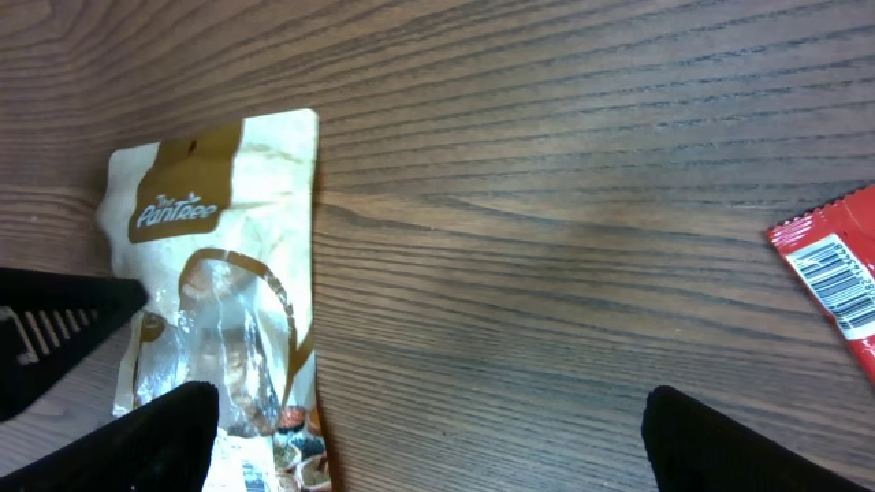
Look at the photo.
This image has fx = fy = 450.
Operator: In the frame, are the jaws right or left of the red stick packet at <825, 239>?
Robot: left
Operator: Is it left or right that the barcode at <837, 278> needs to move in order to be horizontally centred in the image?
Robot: left
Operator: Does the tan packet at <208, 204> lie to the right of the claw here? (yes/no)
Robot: no
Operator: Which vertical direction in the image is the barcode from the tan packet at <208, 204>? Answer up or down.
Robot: down
